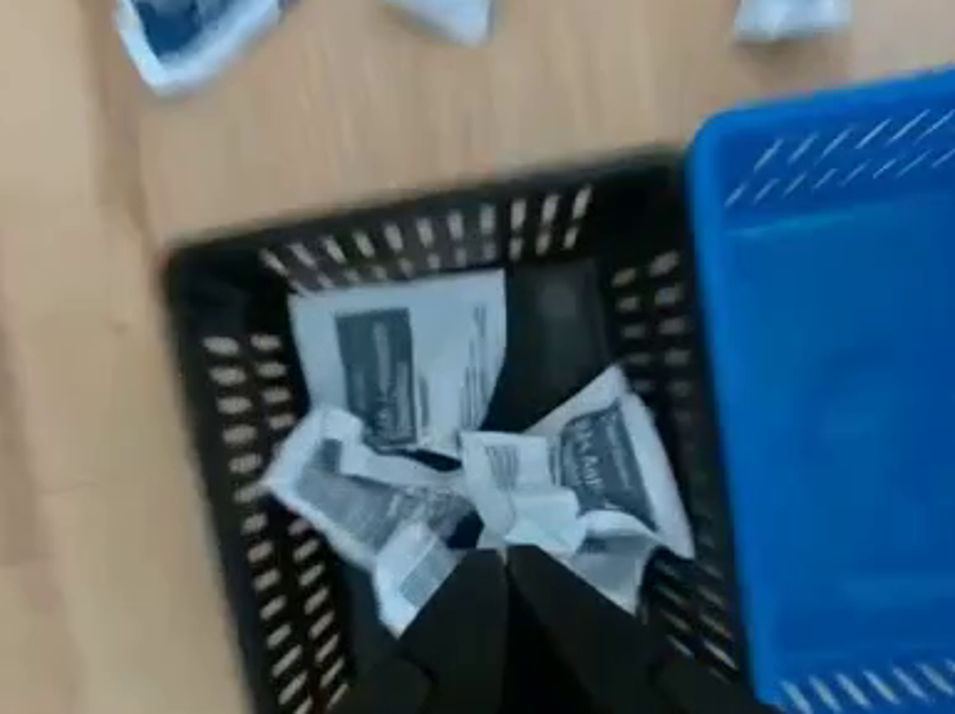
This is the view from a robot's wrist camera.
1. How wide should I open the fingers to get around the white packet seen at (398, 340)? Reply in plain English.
It's about 5.2cm across.
